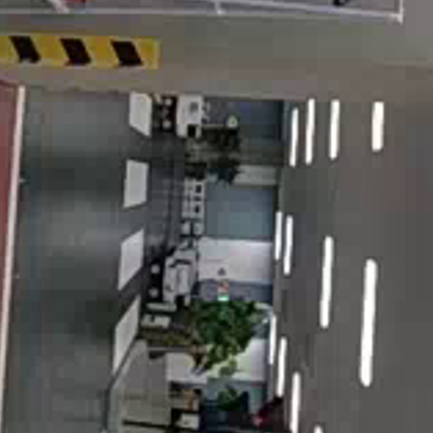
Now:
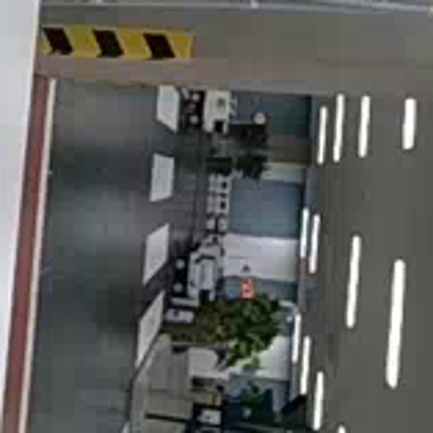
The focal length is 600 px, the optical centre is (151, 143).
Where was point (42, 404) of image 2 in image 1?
[17, 415]
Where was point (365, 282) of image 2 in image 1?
[338, 283]
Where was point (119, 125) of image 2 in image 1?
[91, 131]
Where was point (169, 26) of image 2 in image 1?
[136, 33]
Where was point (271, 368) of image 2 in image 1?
[248, 370]
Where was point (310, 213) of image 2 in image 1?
[283, 216]
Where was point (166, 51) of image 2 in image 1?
[134, 58]
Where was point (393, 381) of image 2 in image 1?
[366, 380]
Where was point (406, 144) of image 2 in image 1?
[375, 146]
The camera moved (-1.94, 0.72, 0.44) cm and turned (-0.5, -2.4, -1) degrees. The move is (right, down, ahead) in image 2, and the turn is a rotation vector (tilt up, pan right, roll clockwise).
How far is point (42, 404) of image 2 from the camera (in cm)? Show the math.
In image 1: (17, 415)
Lens distortion: small
Corrected for the turn = (17, 415) rotated by (0.5, 2.4, 1) degrees = (39, 404)
Disparity in x = 39 - 42 = -3 px, too small to triangulate
Depth ~ 335.8 cm
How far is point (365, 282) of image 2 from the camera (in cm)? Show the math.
In image 1: (338, 283)
Lens distortion: small
Corrected for the turn = (338, 283) rotated by (0.5, 2.4, 1) degrees = (363, 283)
Disparity in x = 363 - 365 = -2 px, too small to triangulate
Depth ~ 784.2 cm
